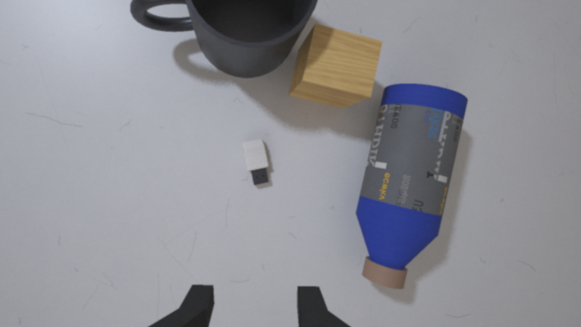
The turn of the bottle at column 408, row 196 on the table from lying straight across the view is 76 degrees.
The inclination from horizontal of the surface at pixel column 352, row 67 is 0 degrees.
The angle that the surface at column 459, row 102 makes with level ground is 25 degrees.
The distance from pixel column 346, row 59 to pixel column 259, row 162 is 0.100 m.
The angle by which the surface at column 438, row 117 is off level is 4 degrees.
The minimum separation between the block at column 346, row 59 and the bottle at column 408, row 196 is 0.021 m.
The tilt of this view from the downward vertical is 10 degrees.
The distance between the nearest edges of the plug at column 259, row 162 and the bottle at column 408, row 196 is 0.070 m.
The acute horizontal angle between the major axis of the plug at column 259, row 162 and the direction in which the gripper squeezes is 78 degrees.
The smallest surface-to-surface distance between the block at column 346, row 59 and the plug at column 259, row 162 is 0.042 m.
